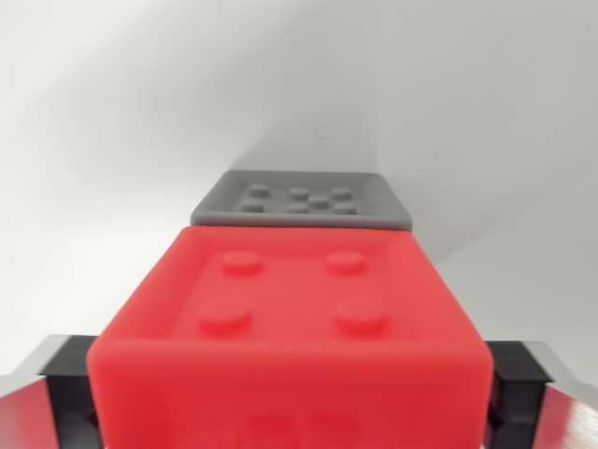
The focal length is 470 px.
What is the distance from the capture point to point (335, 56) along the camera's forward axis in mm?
151

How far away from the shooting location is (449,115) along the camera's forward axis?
0.513 ft

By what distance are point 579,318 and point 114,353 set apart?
0.17 meters

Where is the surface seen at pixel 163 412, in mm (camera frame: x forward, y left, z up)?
(69, 20, -27)

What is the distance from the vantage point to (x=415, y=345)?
68 mm

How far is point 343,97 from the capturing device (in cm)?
15.5

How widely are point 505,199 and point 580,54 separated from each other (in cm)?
5.0

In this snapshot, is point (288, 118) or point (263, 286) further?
point (288, 118)

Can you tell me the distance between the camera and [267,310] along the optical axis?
0.08 meters

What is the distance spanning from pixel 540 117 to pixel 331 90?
69 mm

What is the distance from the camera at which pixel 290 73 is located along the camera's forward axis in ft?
0.50

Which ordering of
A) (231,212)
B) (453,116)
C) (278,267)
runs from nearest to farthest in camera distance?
(278,267), (231,212), (453,116)

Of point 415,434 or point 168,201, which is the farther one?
point 168,201

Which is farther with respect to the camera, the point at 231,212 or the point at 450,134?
the point at 450,134

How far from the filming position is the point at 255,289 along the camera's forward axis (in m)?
0.08

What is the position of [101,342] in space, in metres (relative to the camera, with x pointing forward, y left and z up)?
(0.067, 0.029, -0.016)

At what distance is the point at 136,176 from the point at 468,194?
0.376 ft

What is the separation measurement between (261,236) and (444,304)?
0.04m

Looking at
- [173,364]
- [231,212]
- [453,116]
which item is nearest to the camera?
[173,364]

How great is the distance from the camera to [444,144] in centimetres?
15.9

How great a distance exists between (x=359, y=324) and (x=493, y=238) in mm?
114

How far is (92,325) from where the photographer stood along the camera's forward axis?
7.11 inches

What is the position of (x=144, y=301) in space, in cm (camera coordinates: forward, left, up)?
(7.7, 2.6, -1.2)
